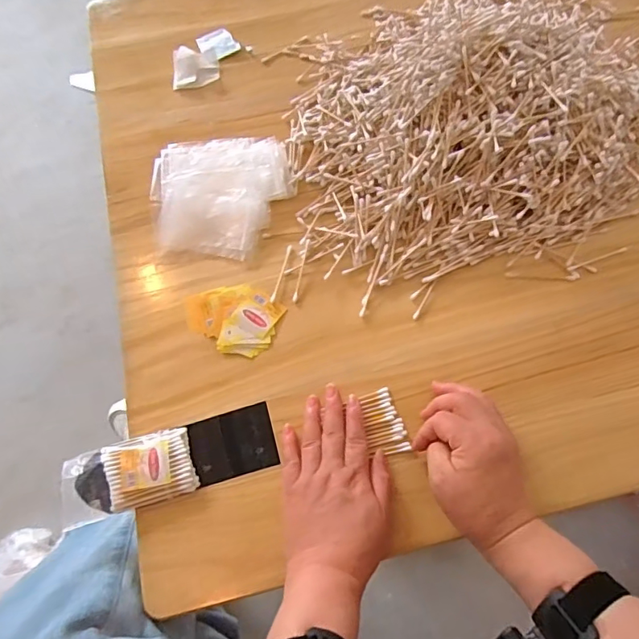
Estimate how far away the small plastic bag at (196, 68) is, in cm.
67.0
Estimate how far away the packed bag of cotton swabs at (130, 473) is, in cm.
46.3
